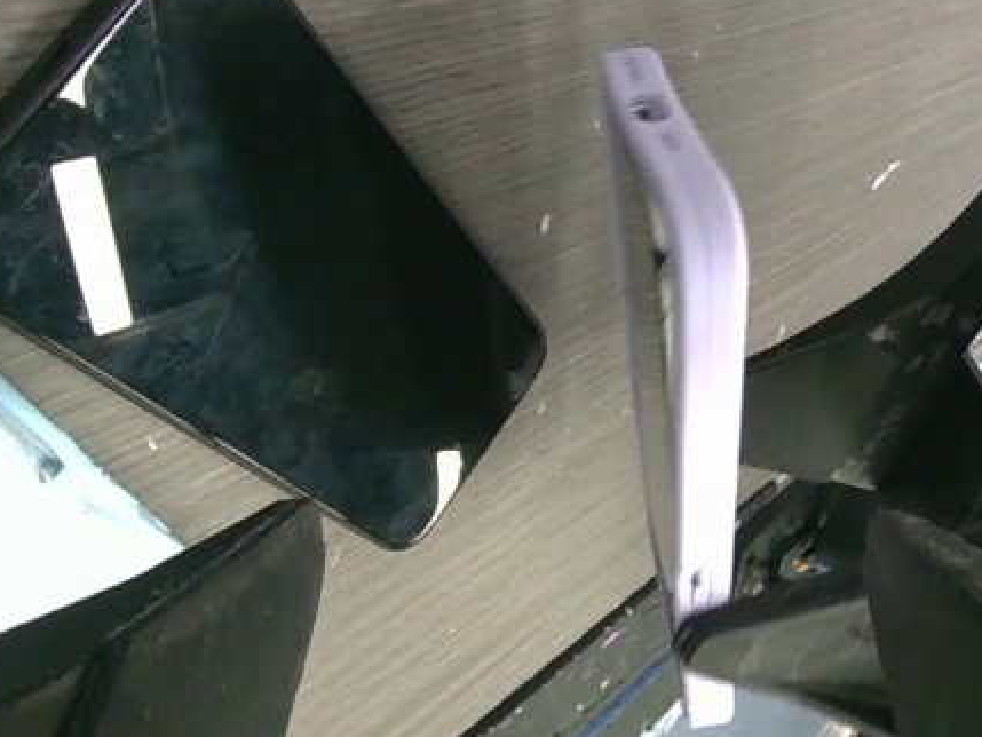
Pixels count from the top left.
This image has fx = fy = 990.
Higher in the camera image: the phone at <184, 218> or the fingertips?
The phone at <184, 218>.
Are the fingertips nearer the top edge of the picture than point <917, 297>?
No.
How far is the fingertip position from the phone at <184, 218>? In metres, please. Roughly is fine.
0.09m.
